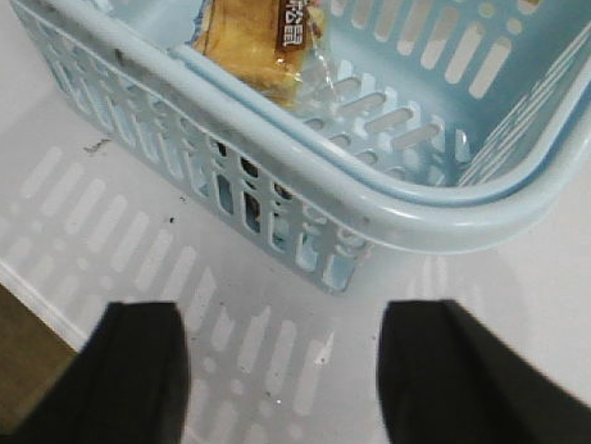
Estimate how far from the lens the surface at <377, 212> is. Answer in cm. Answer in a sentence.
In this image, the depth of the surface at <377, 212> is roughly 20.5 centimeters.
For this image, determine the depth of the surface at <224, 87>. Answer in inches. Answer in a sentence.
Relative to the camera, the surface at <224, 87> sits at a depth of 8.7 inches.
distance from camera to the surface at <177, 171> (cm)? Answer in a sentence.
Along the camera's viewing axis, the surface at <177, 171> is 38.1 centimeters out.
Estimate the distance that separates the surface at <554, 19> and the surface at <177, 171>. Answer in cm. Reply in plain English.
Straight-line distance, the surface at <554, 19> to the surface at <177, 171>: 22.9 centimeters.
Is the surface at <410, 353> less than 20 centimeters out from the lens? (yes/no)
Yes
